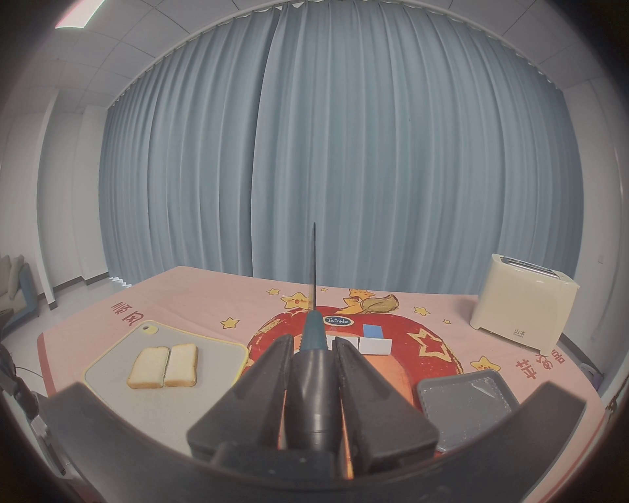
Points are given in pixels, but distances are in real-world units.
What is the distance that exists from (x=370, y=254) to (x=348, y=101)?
0.902m

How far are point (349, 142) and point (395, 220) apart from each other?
1.651 feet

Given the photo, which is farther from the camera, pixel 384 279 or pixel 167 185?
pixel 167 185

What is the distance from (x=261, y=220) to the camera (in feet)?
3.178

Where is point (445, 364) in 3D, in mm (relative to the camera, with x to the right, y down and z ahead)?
(212, 184, 202)

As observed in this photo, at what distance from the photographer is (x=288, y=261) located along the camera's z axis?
1011 mm

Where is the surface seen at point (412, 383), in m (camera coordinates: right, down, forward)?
(0.138, 0.187, 0.183)

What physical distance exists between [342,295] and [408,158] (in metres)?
0.822

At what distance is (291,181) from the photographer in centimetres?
90.5

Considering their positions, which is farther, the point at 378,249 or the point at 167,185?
the point at 167,185

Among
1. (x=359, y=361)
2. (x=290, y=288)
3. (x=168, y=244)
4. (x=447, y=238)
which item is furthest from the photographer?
(x=168, y=244)

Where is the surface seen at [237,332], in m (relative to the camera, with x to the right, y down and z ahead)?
(-0.145, 0.150, 0.283)

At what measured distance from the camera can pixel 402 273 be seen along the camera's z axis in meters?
0.947

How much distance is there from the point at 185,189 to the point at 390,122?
4.732 ft

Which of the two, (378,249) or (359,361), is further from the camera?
(378,249)

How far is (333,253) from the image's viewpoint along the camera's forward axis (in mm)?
983

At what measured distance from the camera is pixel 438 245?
2.863ft

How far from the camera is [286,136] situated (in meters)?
0.843

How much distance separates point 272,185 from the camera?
0.945 meters

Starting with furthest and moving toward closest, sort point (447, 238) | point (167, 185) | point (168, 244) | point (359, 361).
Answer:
point (168, 244), point (167, 185), point (447, 238), point (359, 361)

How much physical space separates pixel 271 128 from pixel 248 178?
13.08 inches

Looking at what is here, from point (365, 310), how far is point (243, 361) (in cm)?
27.8

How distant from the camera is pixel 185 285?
0.432 m
